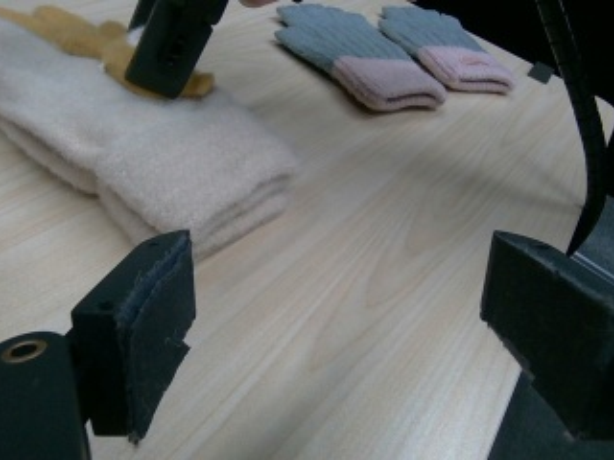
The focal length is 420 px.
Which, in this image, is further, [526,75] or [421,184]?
[526,75]

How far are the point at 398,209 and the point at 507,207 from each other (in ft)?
0.26

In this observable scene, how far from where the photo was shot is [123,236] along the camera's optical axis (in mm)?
179

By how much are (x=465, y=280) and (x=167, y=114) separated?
0.537ft

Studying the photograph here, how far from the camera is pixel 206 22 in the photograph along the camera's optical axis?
0.16 m

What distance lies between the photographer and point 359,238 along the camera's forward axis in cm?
21.2

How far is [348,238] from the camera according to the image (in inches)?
8.27

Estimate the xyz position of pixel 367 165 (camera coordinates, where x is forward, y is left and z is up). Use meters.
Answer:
(0.254, -0.037, 0.039)

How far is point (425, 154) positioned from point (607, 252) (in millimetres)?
1140

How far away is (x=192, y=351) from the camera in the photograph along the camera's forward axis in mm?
153

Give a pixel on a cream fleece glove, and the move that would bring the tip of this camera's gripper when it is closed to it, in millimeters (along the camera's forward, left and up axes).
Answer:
(137, 144), offset (56, 78, 42)

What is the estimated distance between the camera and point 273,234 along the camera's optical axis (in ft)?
0.66

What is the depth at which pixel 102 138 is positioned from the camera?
17.0 centimetres

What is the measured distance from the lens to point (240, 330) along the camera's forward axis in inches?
6.44

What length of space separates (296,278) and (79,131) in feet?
0.36

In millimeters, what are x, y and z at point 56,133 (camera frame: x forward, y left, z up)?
(171, 104, 40)

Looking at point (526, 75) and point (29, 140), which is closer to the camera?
point (29, 140)
